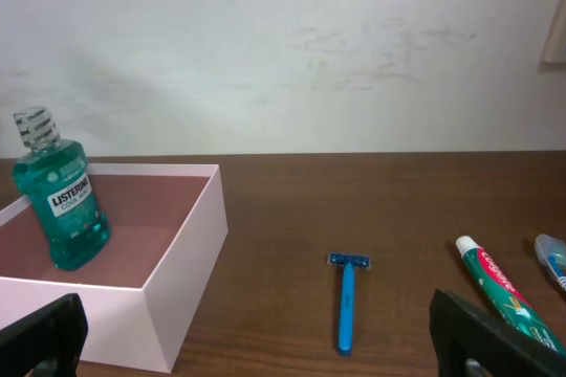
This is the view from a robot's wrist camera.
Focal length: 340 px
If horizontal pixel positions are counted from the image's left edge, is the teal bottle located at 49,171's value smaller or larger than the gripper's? smaller
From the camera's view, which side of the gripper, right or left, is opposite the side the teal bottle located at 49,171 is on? right
